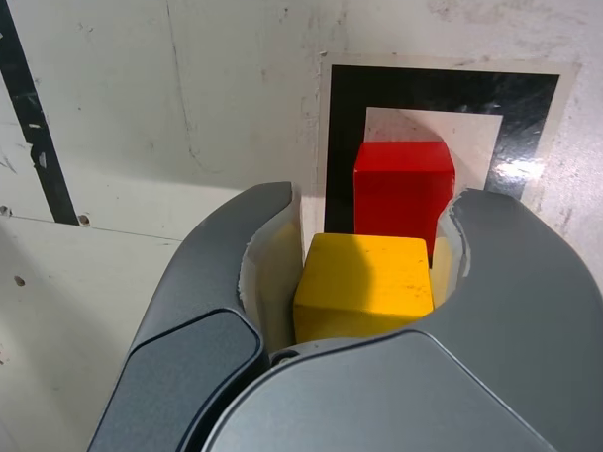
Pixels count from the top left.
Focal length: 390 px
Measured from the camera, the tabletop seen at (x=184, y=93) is 0.200 m away.
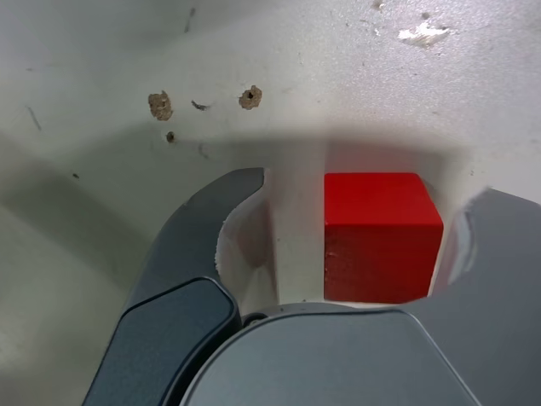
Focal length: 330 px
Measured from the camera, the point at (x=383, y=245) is 0.110 m away.
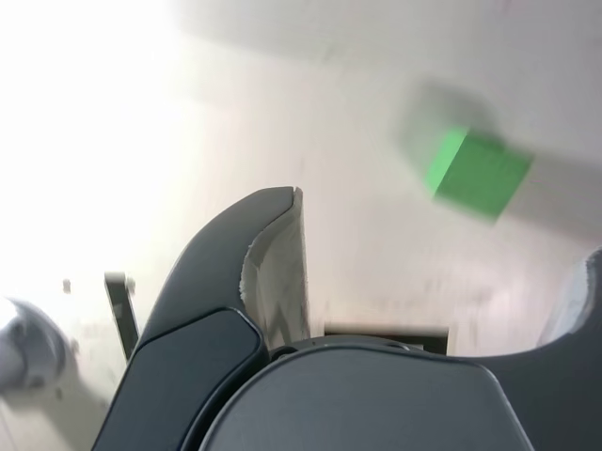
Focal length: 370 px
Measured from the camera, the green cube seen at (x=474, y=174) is 0.206 m away.
